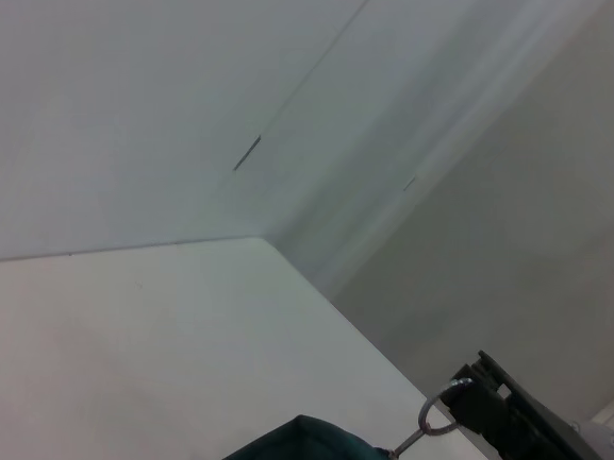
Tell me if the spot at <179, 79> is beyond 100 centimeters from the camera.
no

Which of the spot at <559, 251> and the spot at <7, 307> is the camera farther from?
spot at <559, 251>

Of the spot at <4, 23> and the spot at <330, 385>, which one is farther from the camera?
spot at <330, 385>

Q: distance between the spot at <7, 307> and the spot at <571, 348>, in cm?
138.4

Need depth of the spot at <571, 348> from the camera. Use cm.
153.5

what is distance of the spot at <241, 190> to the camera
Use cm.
70.3

